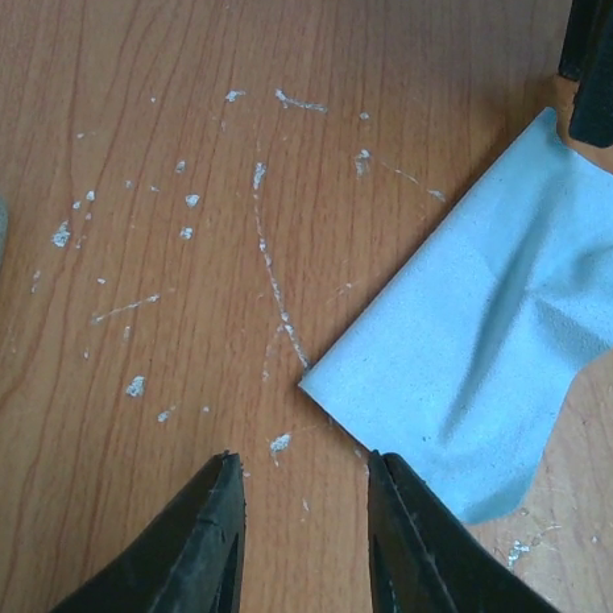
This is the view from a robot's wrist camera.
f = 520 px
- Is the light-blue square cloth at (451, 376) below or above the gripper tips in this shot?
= Above.
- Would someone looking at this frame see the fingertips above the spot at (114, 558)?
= Yes.
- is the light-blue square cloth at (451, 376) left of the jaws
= No.
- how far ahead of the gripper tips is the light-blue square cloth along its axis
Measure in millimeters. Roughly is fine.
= 66
